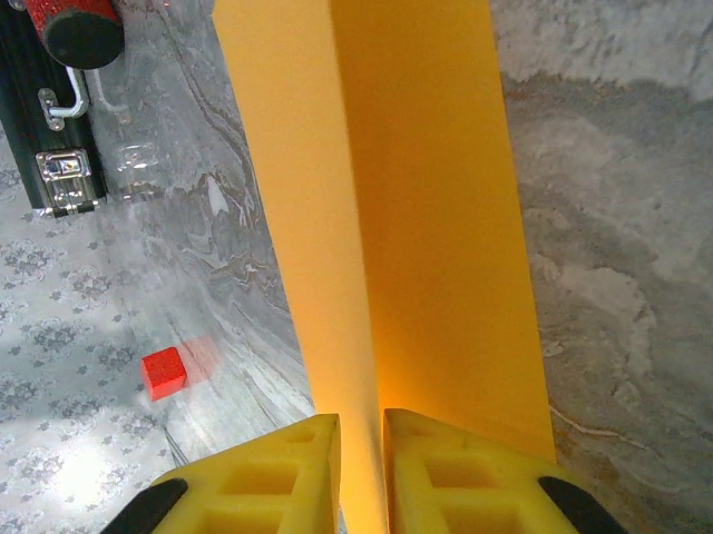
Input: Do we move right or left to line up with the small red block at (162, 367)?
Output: left
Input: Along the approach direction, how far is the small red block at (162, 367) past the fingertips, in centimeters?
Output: The small red block at (162, 367) is 23.4 cm ahead.
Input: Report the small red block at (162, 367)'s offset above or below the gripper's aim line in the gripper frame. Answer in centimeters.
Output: The gripper's vertical error to the small red block at (162, 367), expressed in its own frame, is 16.7 cm down.
